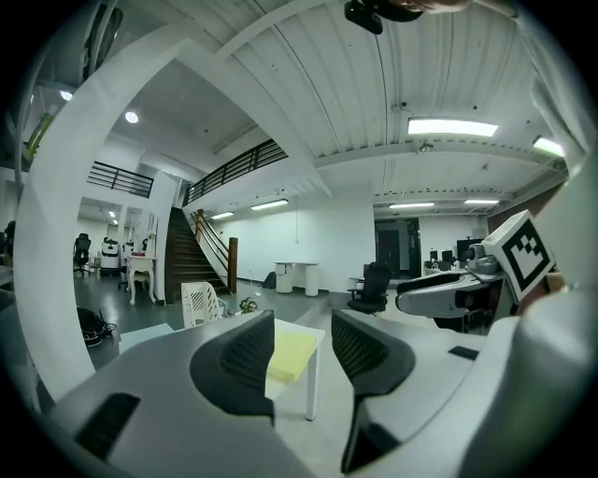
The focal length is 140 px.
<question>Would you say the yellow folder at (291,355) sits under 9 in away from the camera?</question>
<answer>no</answer>
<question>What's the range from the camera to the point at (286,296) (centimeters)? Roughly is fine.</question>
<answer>299 cm</answer>
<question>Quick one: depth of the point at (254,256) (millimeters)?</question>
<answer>4290 mm</answer>
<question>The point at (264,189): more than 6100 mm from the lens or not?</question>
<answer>no</answer>
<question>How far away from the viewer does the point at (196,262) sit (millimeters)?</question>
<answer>2991 mm</answer>
